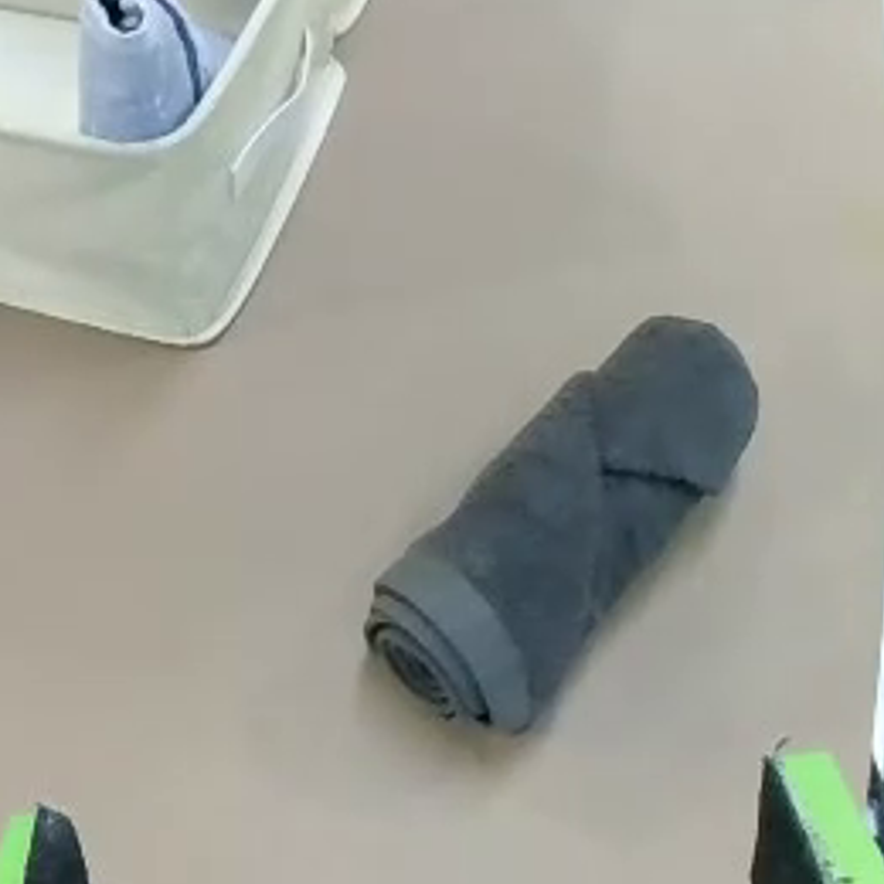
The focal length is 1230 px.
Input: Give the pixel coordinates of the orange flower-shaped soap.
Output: I can't see the orange flower-shaped soap here.
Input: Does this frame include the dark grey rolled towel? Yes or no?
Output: Yes
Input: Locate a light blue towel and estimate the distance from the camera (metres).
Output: column 134, row 59, 0.46 meters
